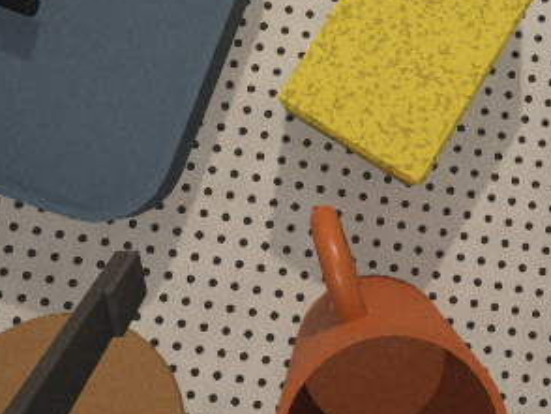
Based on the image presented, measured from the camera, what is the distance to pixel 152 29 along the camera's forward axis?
29.5 cm

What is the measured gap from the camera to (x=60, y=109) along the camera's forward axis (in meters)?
0.30

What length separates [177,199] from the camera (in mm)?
300

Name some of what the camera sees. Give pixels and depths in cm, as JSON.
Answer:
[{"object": "sponge", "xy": [411, 40], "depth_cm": 25.2}]

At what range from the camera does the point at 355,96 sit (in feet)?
0.84

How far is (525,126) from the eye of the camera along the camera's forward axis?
0.928ft
